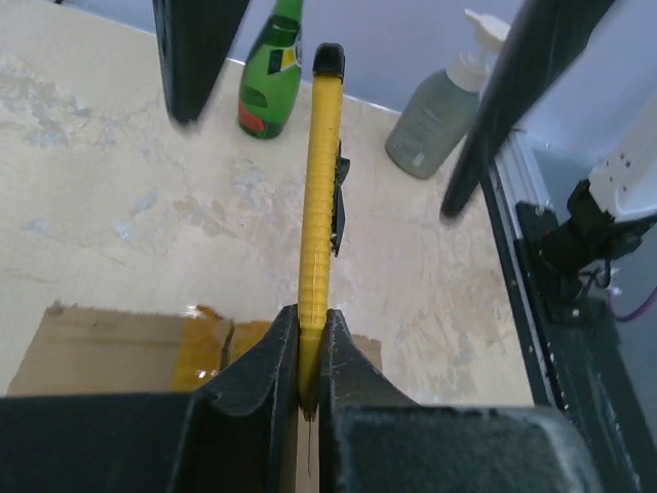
From the lens, pixel (x=69, y=299) is about 336 millimeters away.
The straight-line distance between pixel (x=160, y=102) and pixel (x=417, y=65) is 388 millimeters.
The real-world distance between pixel (x=356, y=202) and pixel (x=184, y=154) is approximately 214 millimeters.
Of the two, pixel (x=276, y=384) and pixel (x=184, y=154), the farther is pixel (x=184, y=154).
Taking depth into account, pixel (x=69, y=299) and pixel (x=276, y=384) are 331 millimeters apart.
Between pixel (x=356, y=202) and pixel (x=315, y=340), the one more in the foreground is pixel (x=315, y=340).
In camera coordinates, pixel (x=160, y=102) has a depth of 491 millimeters.
